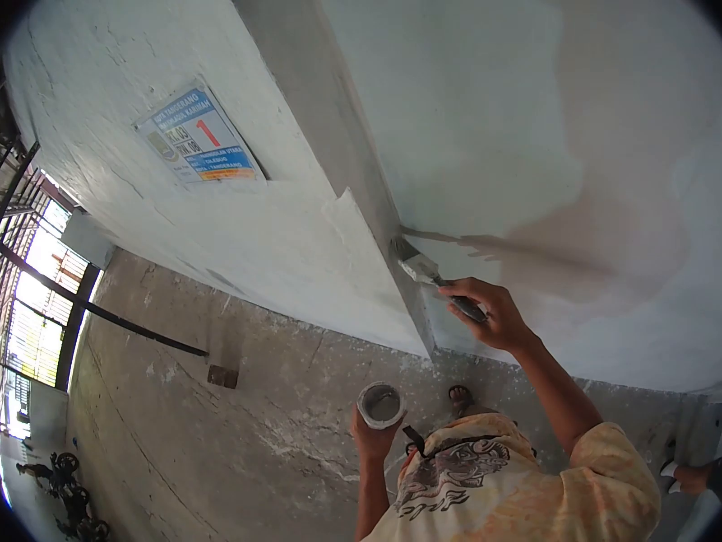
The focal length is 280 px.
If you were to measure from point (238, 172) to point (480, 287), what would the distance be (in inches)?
15.15

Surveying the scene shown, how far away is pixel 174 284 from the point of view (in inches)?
103.06

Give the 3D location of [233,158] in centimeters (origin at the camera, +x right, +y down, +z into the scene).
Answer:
(-16.7, -14.6, 31.4)

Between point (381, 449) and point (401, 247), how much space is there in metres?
0.412

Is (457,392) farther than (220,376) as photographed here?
No

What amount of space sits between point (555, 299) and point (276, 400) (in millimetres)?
1801

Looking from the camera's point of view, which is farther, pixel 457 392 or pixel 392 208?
pixel 457 392

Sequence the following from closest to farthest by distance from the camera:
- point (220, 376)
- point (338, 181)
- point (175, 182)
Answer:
point (338, 181) → point (175, 182) → point (220, 376)

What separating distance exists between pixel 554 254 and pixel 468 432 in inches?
15.77

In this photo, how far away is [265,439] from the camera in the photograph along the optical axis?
1616 mm

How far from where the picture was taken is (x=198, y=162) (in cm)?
34.9

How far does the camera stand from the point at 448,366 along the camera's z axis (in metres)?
1.468

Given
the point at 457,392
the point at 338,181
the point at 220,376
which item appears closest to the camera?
the point at 338,181

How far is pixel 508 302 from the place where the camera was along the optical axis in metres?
0.372

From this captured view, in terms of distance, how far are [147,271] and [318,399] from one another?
3.078 m

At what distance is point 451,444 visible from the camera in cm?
47.5

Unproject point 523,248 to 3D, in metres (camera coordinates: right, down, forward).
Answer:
(0.290, -0.040, 0.435)

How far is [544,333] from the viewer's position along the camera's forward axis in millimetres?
621

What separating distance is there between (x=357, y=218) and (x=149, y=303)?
3541 millimetres

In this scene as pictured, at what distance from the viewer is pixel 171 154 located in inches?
13.62

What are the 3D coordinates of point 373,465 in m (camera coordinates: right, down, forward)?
(0.024, 0.399, 0.468)

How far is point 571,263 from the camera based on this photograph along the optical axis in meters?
0.429
